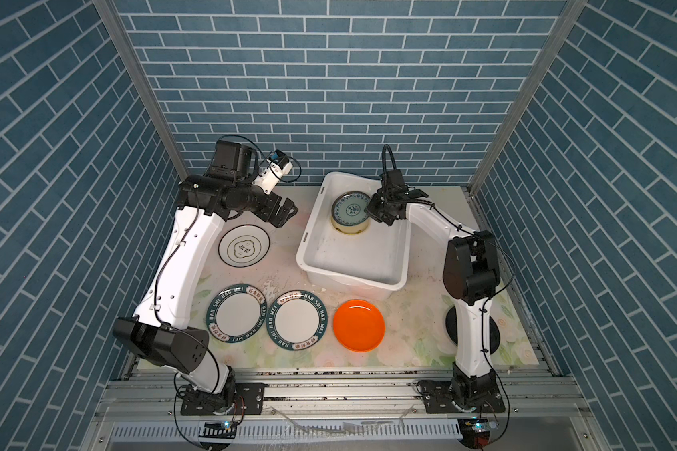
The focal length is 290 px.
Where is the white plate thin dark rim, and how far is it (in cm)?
(245, 245), 104.8 cm
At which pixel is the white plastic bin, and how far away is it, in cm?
(367, 266), 100.4 cm
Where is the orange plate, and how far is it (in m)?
(358, 324), 0.870 m
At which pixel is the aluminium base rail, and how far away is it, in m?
(301, 405), 0.742 m
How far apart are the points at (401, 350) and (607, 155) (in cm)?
69.7
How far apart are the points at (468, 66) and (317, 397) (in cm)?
104.0
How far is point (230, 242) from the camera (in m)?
1.048
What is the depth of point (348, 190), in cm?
110.5
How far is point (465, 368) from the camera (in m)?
0.651
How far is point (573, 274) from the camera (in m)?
0.776
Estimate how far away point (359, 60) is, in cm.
87.5
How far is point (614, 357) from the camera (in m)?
0.670
